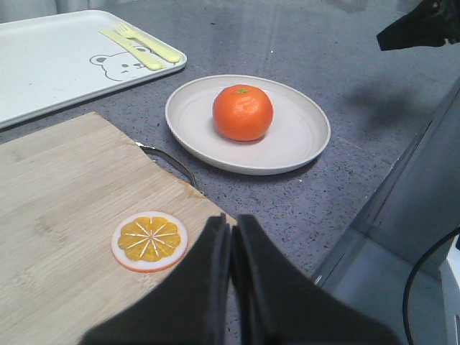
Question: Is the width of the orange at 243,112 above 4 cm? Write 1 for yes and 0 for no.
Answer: 1

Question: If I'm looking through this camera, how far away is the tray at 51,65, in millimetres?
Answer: I'd say 506 mm.

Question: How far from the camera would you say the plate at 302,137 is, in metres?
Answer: Maybe 0.44 m.

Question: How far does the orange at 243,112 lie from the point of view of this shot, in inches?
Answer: 15 in, roughly.

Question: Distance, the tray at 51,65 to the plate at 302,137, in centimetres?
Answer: Just about 37 cm.

